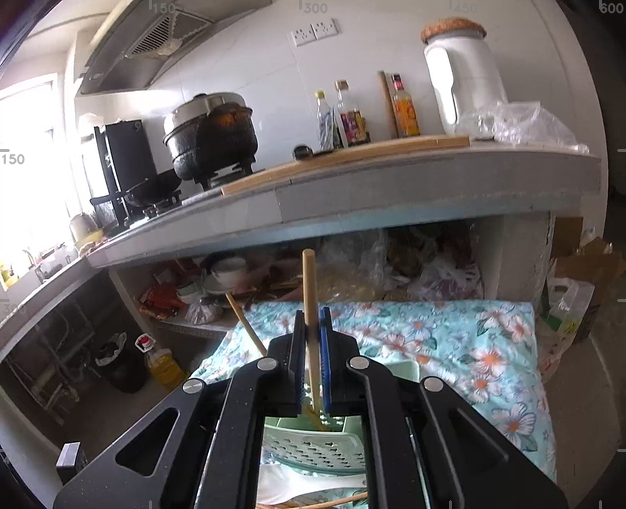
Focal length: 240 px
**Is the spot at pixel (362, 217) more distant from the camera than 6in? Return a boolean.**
True

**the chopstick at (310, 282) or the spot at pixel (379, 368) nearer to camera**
The spot at pixel (379, 368)

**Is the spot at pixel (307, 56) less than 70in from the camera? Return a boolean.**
True

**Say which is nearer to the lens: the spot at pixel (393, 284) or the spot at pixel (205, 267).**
The spot at pixel (393, 284)

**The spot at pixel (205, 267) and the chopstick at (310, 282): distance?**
37in

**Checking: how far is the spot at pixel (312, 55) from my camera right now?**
26in

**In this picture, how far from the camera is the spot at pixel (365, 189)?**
13in

